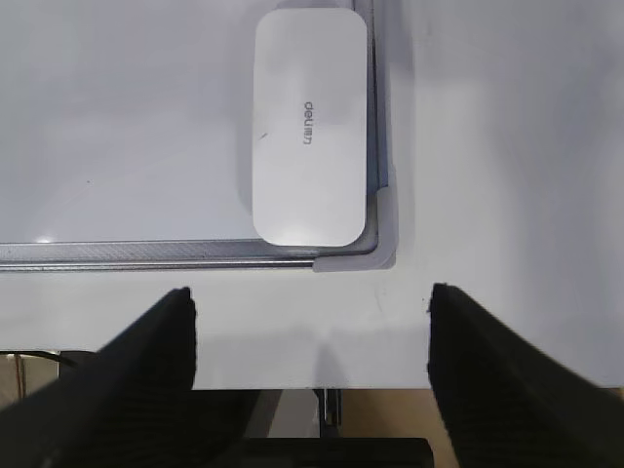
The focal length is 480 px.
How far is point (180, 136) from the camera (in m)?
0.30
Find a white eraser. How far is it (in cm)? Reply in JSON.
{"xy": [310, 49], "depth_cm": 26.7}
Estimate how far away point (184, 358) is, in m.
0.11
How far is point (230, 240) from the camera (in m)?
0.29
